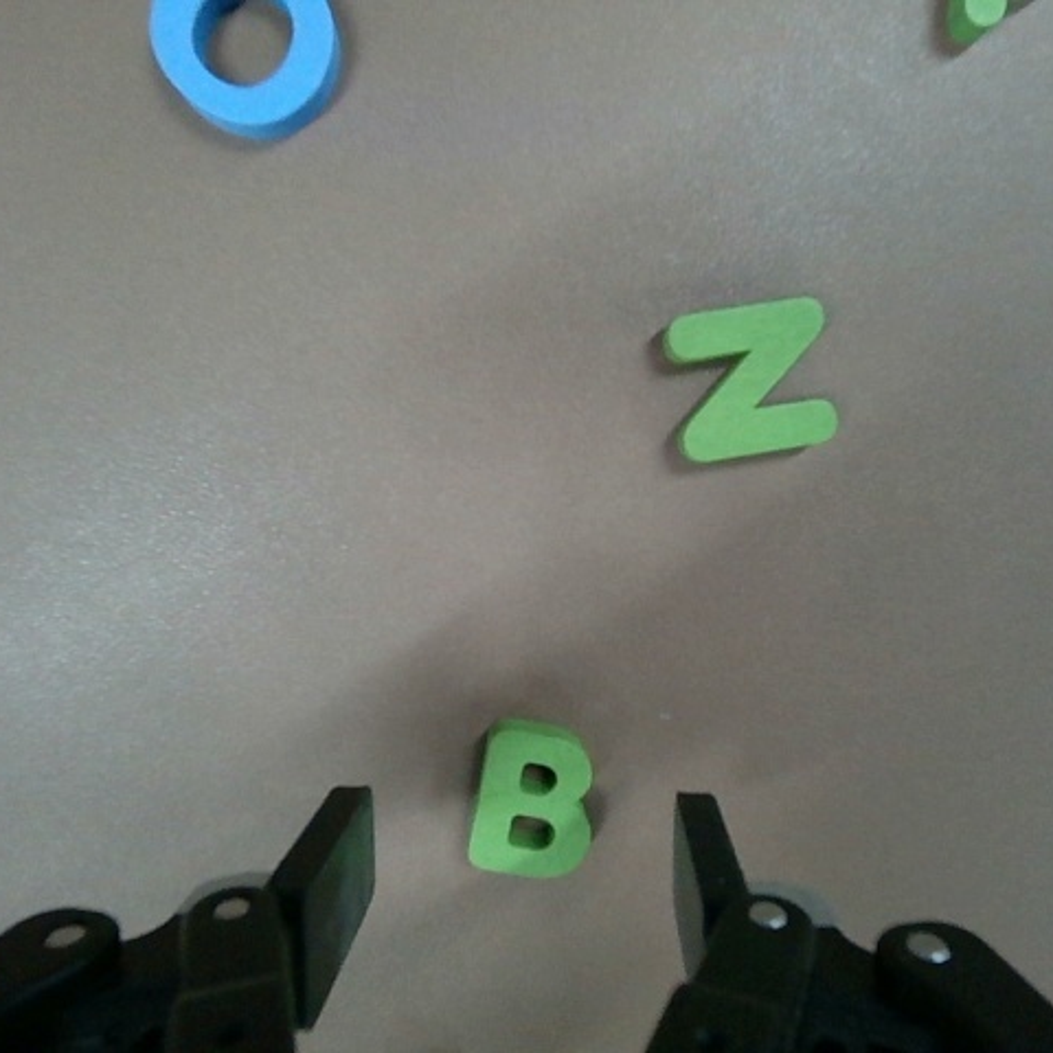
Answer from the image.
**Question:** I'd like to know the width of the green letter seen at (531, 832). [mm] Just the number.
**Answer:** 22

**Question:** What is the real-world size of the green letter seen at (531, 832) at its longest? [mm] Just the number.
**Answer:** 33

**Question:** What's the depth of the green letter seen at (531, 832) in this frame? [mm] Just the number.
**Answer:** 185

